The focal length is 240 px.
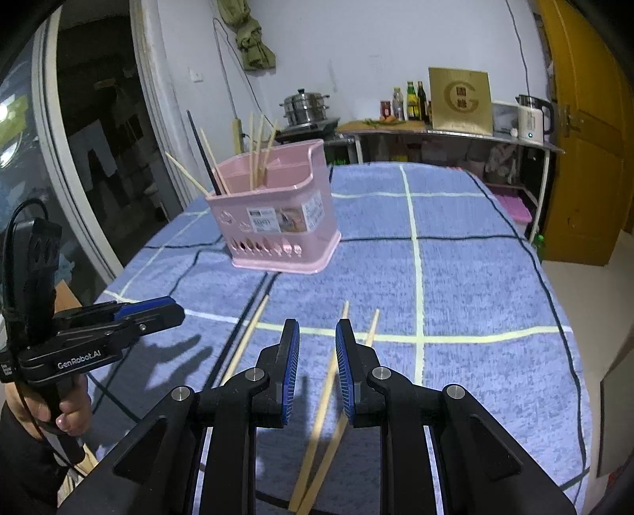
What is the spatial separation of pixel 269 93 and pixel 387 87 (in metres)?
0.836

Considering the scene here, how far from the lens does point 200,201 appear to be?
64.8cm

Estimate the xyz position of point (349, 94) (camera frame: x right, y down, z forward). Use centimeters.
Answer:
(21.8, -110.4, 128.1)

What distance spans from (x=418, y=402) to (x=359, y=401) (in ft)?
0.065

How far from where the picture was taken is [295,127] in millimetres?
1179

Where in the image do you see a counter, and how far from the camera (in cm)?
(456, 133), 83.9 cm

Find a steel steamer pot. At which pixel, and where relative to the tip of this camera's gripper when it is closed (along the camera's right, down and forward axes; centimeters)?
(305,105), offset (-5.6, -92.9, 101.6)

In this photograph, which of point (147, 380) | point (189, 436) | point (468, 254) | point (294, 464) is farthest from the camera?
point (468, 254)

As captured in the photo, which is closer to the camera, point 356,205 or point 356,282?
point 356,282

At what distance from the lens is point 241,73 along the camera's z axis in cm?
119.6

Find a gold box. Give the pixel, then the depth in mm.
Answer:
[460,99], 735 mm

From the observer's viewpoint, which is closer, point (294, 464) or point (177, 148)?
point (294, 464)

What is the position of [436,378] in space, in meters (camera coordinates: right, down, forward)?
(0.095, 0.088, 0.160)

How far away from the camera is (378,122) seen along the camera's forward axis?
105.4cm

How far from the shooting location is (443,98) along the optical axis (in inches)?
30.59

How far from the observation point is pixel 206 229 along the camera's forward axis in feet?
1.549

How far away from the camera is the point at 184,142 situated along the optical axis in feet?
3.365

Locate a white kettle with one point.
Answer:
(533,119)

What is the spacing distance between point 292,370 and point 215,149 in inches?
55.63

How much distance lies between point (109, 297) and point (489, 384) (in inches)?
23.32

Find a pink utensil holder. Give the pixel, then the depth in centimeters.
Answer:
(277, 222), 26.7 centimeters

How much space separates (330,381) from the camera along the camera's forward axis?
0.181 meters
